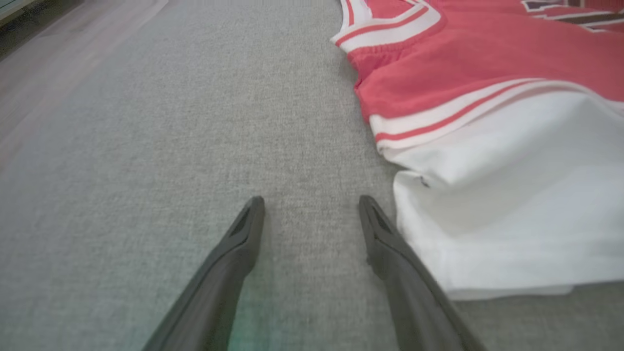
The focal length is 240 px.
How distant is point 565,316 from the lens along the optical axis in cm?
7.7

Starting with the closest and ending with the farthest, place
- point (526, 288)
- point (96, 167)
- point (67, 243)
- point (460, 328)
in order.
point (460, 328), point (526, 288), point (67, 243), point (96, 167)

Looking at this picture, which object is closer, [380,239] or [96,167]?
[380,239]

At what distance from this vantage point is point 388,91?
0.383ft

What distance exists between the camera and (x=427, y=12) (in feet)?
0.496

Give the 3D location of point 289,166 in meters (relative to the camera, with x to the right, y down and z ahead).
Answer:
(-0.010, -0.009, 0.112)

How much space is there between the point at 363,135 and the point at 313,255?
6.2 centimetres

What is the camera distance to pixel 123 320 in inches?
3.39

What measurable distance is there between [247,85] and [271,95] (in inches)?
0.81

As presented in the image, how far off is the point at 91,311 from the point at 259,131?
0.104 meters

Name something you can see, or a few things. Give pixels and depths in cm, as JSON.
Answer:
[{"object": "sleeve", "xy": [492, 194], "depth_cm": 9.2}]

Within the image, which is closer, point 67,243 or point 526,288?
point 526,288

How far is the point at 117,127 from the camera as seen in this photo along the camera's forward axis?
0.143 m

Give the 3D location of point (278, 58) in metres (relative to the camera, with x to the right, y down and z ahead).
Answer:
(-0.022, -0.086, 0.159)

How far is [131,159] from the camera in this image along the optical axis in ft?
0.413

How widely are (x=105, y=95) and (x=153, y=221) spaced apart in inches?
5.13

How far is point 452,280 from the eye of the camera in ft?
0.265

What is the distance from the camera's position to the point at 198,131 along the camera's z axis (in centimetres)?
13.0
